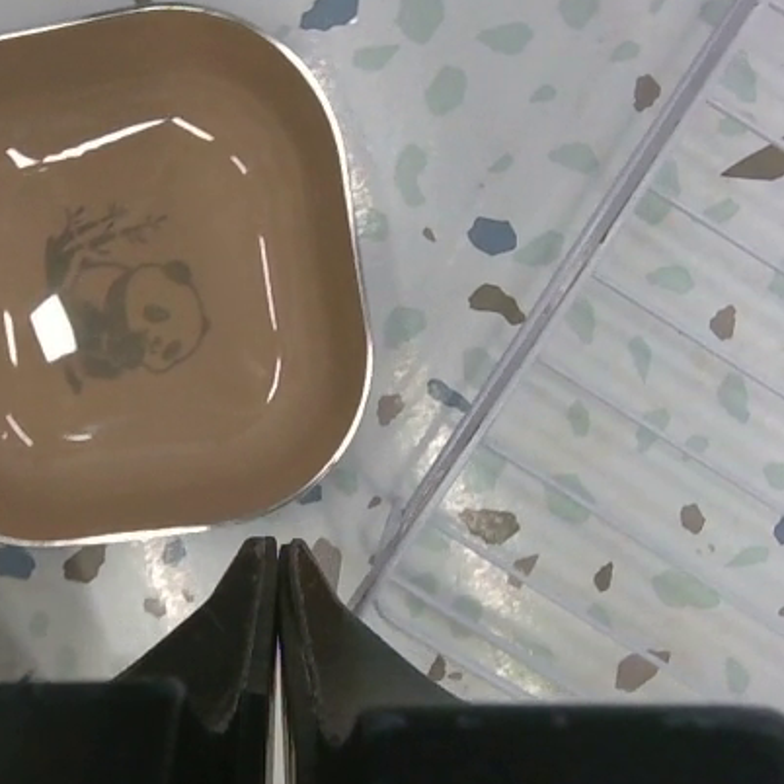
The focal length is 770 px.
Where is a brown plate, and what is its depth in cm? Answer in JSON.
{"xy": [102, 266], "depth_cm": 24.7}
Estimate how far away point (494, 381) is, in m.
0.26
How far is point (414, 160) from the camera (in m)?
0.25
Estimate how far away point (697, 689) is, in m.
0.27
